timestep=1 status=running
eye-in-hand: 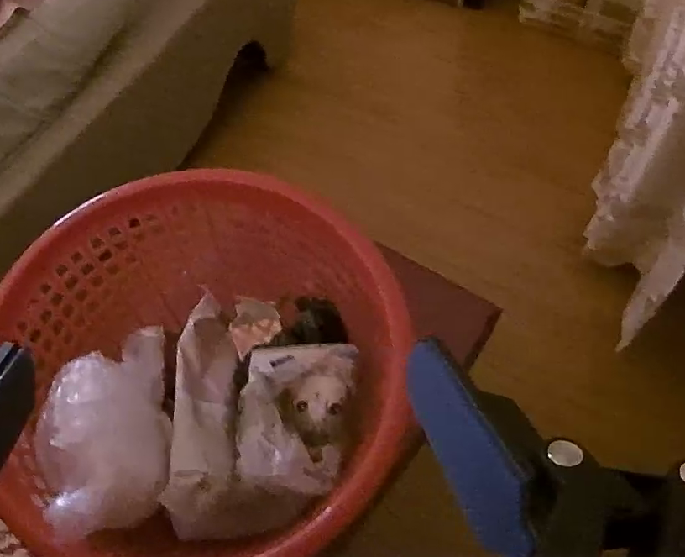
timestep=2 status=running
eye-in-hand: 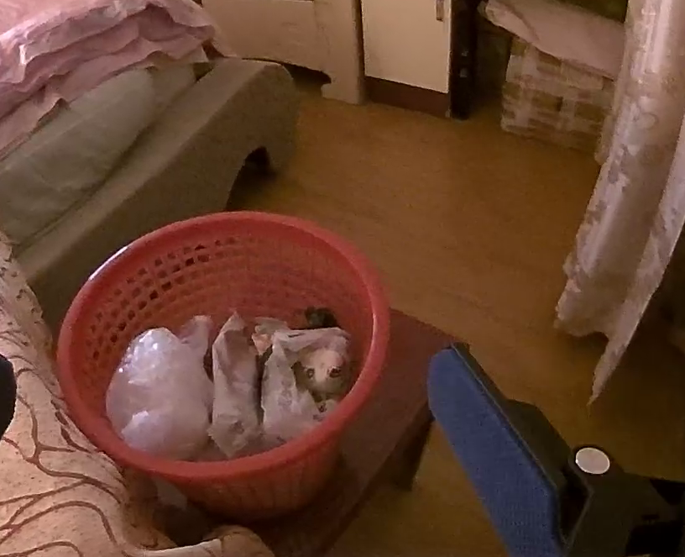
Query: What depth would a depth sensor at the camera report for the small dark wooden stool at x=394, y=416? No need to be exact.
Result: About 18 inches
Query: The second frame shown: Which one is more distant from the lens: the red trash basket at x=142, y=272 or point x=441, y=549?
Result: Point x=441, y=549
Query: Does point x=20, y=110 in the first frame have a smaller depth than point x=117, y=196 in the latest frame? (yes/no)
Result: Yes
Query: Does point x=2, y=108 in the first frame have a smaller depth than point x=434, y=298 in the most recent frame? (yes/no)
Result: Yes
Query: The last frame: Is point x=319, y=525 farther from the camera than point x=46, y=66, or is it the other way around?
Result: Point x=46, y=66
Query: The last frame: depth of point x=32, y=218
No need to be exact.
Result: About 30 inches
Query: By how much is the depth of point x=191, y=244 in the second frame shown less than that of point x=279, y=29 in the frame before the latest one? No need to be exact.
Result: 27 inches
